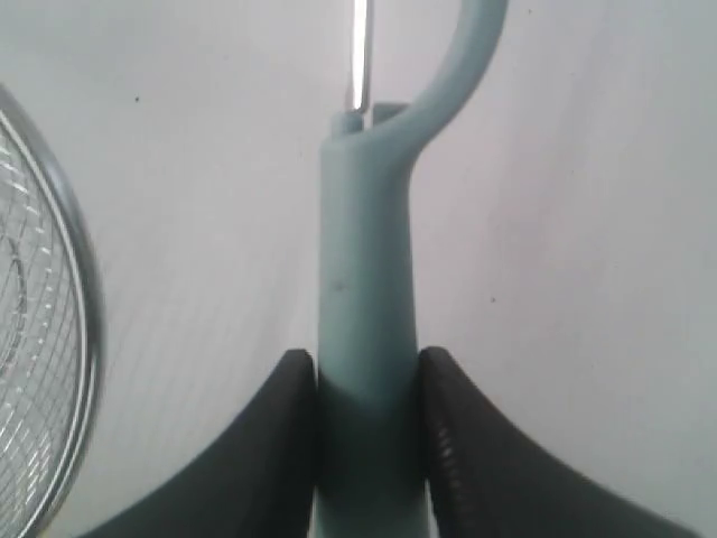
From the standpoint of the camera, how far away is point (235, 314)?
0.200 metres

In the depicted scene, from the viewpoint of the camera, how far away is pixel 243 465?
76 millimetres

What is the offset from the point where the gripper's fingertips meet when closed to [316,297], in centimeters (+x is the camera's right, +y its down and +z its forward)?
(-1.7, -1.4, 8.1)

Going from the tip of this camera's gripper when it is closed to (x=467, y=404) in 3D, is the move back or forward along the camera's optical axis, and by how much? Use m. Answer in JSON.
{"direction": "back", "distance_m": 0.028}

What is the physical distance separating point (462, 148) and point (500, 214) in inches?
1.10

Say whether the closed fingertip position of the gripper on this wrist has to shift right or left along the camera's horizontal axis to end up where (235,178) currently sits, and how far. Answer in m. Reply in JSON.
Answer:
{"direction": "left", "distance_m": 0.045}

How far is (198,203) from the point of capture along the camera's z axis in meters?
0.195

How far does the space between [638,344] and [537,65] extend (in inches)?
4.35

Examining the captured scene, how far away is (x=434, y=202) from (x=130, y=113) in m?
0.110

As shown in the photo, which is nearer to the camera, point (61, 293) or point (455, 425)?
point (455, 425)

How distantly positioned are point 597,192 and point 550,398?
79 mm

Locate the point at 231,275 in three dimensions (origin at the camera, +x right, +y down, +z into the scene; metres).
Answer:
(-0.046, 0.011, 0.199)

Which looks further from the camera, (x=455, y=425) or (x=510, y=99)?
(x=510, y=99)

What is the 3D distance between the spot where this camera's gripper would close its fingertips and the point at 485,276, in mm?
98

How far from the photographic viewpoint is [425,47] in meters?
0.194

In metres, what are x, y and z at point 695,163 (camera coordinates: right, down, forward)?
(0.123, -0.029, 0.203)

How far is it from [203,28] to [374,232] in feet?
0.394

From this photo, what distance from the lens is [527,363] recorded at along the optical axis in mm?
209

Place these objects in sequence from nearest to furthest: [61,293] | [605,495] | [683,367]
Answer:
[605,495] → [61,293] → [683,367]

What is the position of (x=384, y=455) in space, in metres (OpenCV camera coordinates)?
(0.005, 0.040, 0.104)

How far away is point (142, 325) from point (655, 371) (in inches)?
7.54

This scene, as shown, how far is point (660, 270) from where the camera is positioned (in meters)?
0.207

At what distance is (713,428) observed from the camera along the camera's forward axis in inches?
8.50

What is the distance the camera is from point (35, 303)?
0.621 feet

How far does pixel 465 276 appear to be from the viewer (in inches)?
8.02

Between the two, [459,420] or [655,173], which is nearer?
[459,420]

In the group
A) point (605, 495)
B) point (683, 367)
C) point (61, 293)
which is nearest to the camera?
point (605, 495)
